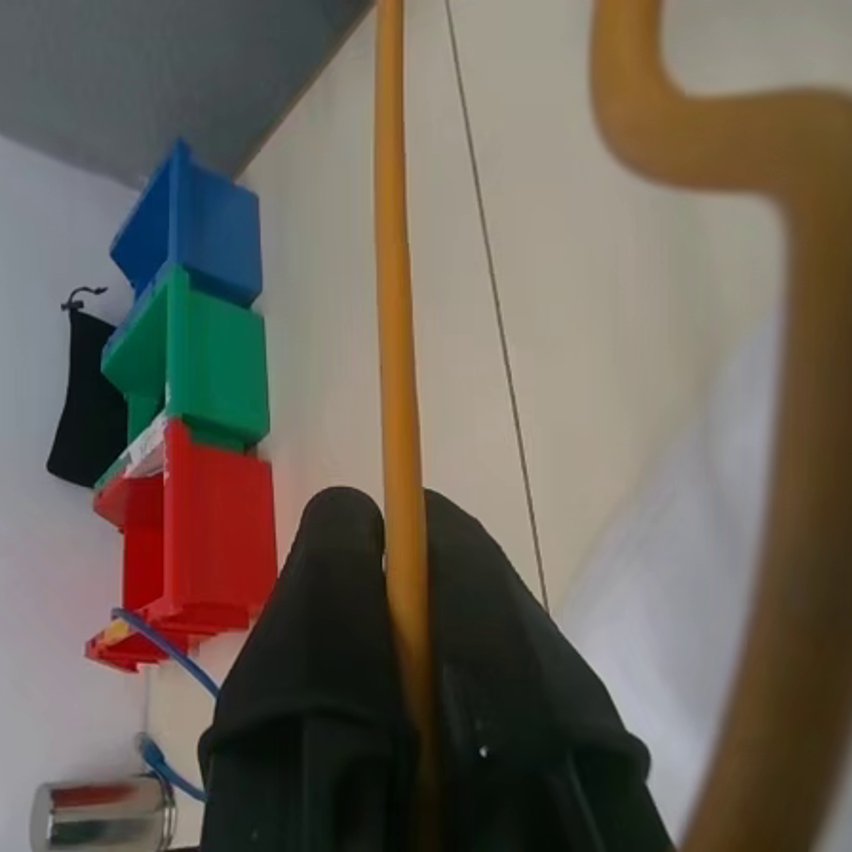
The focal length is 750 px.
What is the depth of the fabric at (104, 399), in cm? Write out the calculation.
Actual size ≈ 5.1 cm
Endpoints: (68, 395), (126, 403)
Apparent size = √((126 - 68)² + (403 - 395)²) = 59 px
Depth = focal length × actual size / apparent size = 750 × 5.1 / 59 = 64.8 cm
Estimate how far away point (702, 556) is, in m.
0.223
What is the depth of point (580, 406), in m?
0.305
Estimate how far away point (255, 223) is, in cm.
62.9
